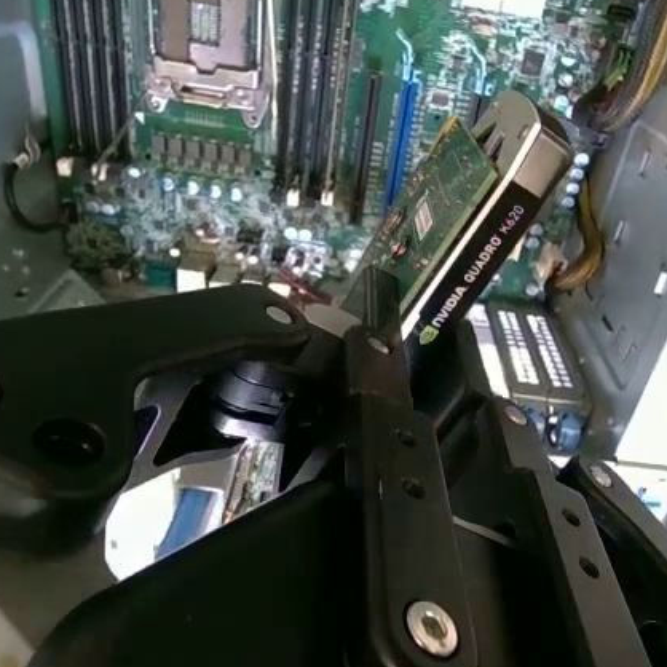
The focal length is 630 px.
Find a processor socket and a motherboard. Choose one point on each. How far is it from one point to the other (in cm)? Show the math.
Processor socket: pixel (208, 19), depth ≈ 34.0 cm
Motherboard: pixel (248, 110), depth ≈ 36.5 cm
Difference in the image plane ≈ 4.4 cm
Depth difference = 36.5 - 34.0 = 2.5 cm
Total distance = √(difference in the image plane² + depth difference²) = √(4.4² + 2.5²) = 5.1 cm
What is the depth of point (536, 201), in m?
0.128
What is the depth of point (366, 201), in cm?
39.5
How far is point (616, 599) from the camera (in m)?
0.078
